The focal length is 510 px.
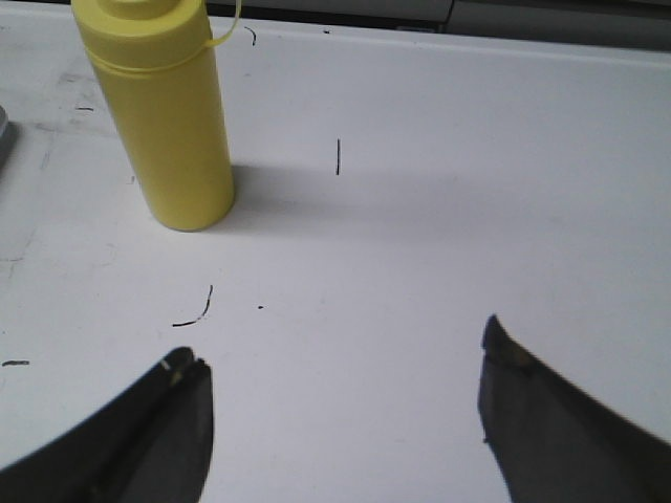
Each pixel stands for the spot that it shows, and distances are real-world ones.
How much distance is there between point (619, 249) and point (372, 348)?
205mm

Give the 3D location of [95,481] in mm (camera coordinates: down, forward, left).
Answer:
(31, 66, 30)

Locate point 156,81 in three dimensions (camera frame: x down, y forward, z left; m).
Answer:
(-0.078, 0.255, 0.086)

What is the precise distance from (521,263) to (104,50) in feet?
0.970

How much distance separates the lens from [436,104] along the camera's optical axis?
0.457 meters

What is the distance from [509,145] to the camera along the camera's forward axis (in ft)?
1.434

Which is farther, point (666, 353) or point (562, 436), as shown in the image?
point (666, 353)

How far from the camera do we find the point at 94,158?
397 mm

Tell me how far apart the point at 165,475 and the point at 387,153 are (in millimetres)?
359

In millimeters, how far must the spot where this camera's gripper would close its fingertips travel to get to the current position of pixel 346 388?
209

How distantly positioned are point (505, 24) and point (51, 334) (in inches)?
18.63

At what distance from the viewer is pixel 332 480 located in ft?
0.947

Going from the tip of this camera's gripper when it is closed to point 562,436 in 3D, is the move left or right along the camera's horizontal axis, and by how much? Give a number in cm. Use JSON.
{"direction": "right", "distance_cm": 3.1}

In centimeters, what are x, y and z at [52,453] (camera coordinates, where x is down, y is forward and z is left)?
(3.0, 7.3, 3.9)

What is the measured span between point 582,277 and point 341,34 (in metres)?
0.307

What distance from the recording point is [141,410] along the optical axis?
0.277 feet

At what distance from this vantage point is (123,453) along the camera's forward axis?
74 millimetres

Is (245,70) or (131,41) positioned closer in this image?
(131,41)

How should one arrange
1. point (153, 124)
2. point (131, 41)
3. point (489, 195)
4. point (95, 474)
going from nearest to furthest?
point (95, 474)
point (131, 41)
point (153, 124)
point (489, 195)

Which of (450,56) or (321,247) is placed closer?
(321,247)

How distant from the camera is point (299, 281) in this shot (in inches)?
13.93

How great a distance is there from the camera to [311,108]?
1.457 feet

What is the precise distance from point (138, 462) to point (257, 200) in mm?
316

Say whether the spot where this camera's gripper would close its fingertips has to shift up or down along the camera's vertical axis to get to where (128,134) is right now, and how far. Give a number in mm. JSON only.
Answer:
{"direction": "up", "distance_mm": 91}

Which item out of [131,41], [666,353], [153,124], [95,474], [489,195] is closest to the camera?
[95,474]

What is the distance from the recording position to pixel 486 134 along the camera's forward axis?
442 mm

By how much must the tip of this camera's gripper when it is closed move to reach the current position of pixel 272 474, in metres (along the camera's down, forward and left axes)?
(0.098, 0.172, 0.036)
